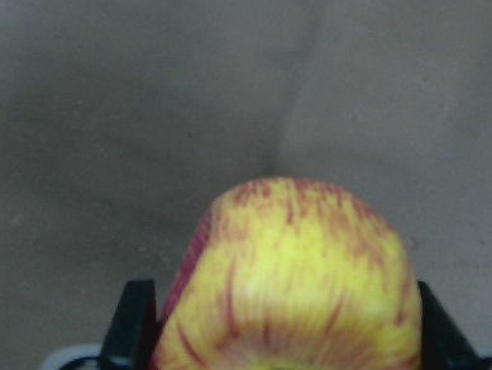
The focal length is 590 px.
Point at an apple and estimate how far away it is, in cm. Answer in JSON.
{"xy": [291, 317], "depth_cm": 11.2}
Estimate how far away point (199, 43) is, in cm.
17.0
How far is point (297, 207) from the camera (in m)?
0.126
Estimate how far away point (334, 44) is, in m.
0.170
